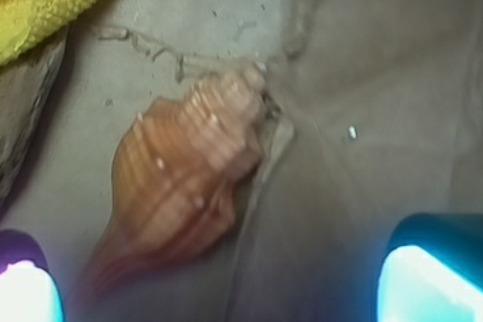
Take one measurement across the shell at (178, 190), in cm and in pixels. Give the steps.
Actual span ≈ 3.0 cm
Endpoints: (112, 162), (235, 215)
Span in the image = √((235 − 112)² + (215 − 162)²) = 134 px
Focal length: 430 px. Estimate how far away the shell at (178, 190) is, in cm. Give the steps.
Distance from the camera = focal length × actual span ÷ span in the image = 430 × 3.0 ÷ 134 = 9.6 cm
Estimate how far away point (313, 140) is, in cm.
11.4
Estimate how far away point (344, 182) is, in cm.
11.3
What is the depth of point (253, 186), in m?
0.10
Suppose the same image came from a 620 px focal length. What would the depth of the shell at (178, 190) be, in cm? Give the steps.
Distance from the camera = focal length × actual span ÷ span in the image = 620 × 3.0 ÷ 134 = 13.9 cm
